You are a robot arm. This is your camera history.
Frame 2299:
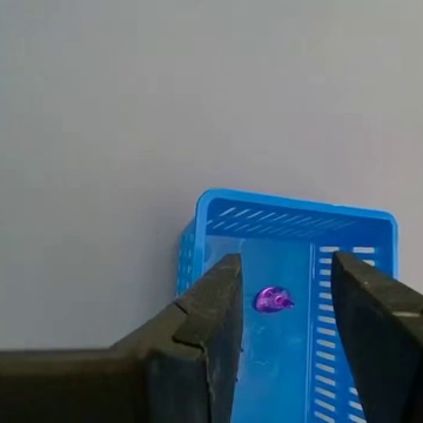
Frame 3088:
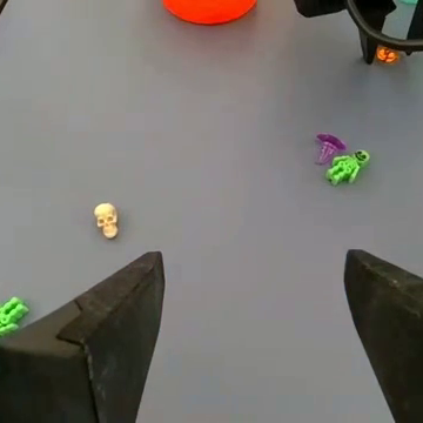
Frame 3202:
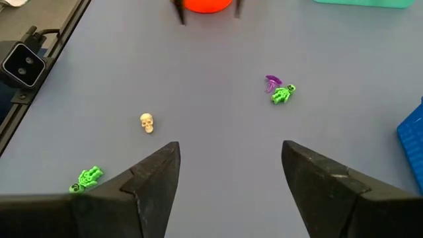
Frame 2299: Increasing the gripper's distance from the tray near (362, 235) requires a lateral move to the left.
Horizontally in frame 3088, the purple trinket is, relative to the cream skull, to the right.
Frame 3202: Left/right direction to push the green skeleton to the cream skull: left.
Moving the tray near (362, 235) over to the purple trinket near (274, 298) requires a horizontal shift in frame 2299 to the left.
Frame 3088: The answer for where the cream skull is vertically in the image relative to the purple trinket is down.
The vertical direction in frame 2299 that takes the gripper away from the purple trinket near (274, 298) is up.
